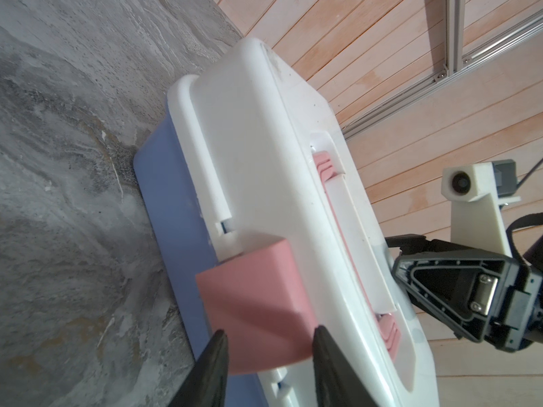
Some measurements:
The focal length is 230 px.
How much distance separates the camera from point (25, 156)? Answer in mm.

131mm

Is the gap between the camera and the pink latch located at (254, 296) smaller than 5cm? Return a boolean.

False

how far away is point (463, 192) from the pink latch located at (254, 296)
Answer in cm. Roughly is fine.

23cm

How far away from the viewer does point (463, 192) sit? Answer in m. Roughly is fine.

0.21m

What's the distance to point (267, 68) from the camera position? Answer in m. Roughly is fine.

0.12m

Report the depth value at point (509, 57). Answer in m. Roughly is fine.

0.63m

